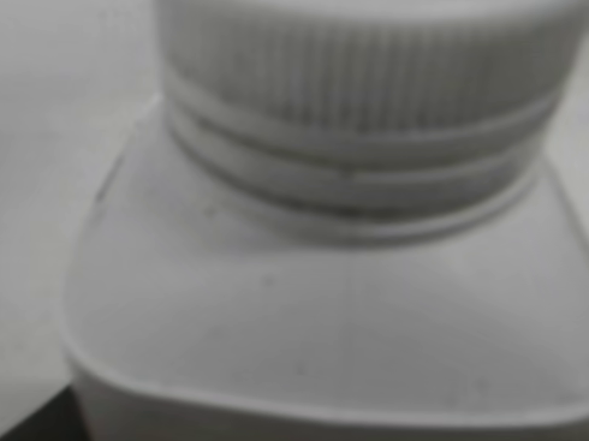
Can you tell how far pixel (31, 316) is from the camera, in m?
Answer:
0.172
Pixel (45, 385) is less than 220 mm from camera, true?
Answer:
Yes
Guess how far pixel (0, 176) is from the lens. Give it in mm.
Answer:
218
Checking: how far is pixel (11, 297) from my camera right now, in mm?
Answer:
177
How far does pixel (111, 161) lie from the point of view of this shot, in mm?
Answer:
228
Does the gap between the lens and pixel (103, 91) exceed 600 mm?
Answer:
No
